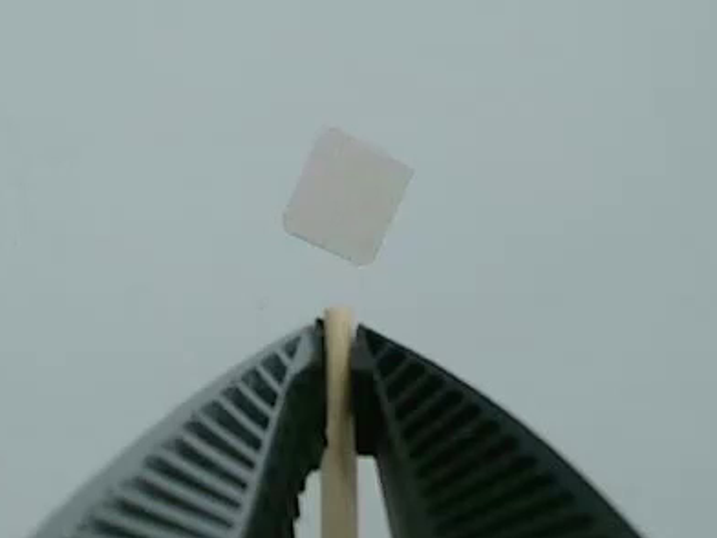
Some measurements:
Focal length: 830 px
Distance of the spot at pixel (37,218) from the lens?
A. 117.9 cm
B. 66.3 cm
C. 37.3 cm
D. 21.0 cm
C.
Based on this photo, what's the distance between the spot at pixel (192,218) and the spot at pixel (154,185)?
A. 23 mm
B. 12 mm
A.
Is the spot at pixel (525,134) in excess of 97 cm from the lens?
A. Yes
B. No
B.
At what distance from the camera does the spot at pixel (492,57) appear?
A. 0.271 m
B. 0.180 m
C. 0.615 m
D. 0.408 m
D.
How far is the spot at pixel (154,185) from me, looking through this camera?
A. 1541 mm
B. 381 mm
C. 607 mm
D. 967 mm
B.
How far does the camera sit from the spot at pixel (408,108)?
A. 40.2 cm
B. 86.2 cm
A.
